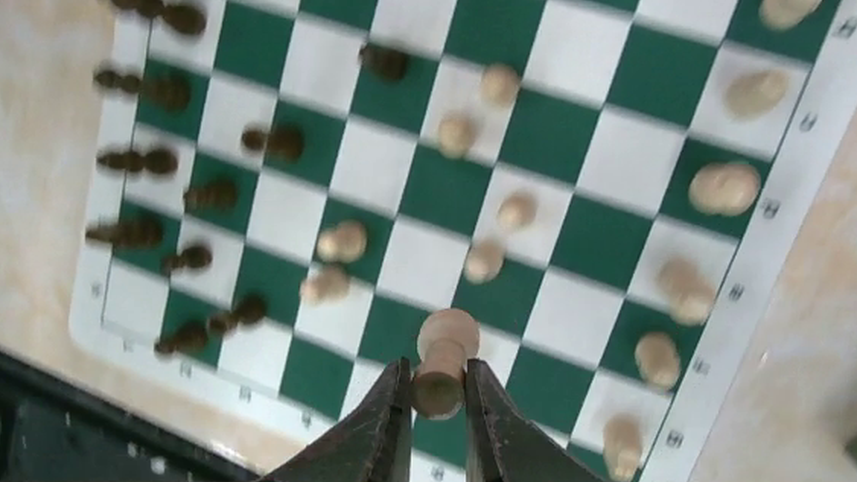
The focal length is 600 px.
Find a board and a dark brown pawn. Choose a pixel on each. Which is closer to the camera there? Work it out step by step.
Board: pixel (627, 23), depth ≈ 24.7 cm
Dark brown pawn: pixel (198, 256), depth ≈ 30.0 cm
Comparison: 24.7 < 30.0
Closer to the camera: board
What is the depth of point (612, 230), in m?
0.263
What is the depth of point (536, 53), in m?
0.257
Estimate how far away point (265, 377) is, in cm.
31.3
